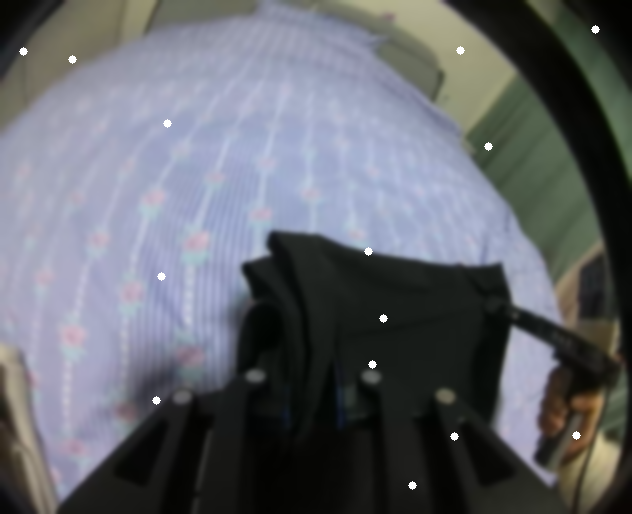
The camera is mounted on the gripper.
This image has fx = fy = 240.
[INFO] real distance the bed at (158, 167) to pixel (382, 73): 108.1 cm
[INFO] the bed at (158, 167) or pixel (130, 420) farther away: the bed at (158, 167)
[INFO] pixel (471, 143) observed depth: 154.1 cm
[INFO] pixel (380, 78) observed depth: 78.4 cm
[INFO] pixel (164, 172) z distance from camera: 19.7 cm
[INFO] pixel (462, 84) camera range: 121.8 cm
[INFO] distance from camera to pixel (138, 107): 22.8 cm
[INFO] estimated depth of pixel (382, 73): 79.5 cm
